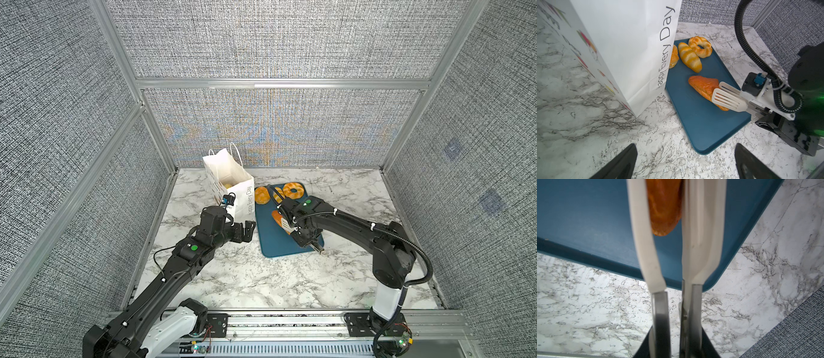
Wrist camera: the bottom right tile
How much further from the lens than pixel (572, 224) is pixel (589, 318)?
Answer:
approximately 61 millimetres
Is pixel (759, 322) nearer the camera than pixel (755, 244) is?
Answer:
no
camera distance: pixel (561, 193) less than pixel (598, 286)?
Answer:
yes
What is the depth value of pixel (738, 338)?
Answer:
approximately 341 millimetres
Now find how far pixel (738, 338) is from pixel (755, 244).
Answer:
approximately 296 millimetres
